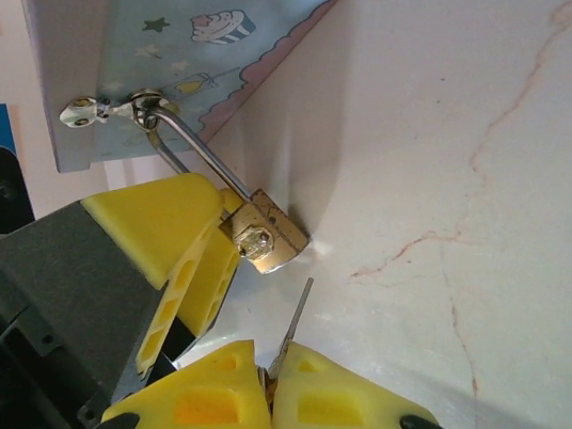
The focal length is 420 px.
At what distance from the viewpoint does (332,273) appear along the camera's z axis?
138 millimetres

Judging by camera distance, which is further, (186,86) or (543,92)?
(186,86)

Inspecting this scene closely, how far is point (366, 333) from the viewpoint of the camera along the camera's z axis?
0.419 feet

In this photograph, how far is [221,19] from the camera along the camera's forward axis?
4.20 inches

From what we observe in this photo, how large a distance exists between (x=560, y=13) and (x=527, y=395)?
0.07 m

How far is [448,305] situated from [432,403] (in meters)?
0.03

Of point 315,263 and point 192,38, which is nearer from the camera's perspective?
point 192,38

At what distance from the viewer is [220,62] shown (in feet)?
0.42

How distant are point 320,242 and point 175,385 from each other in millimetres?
79

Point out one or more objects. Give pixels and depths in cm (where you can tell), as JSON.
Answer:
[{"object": "padlock", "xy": [269, 237], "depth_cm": 14.2}, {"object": "tin", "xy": [193, 36], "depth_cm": 11.1}, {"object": "key", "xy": [291, 330]}]

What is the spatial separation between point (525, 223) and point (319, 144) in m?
0.07

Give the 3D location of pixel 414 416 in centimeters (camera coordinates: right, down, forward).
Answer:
(2.0, 3.1, 6.5)

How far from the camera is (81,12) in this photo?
0.286ft

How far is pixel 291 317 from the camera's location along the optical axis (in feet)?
0.56

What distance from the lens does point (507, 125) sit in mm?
78

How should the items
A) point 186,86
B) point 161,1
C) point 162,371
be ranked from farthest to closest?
point 162,371 > point 186,86 > point 161,1

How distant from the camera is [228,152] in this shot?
19.7cm

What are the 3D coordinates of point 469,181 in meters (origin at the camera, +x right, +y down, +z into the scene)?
(0.037, -0.007, 0.087)
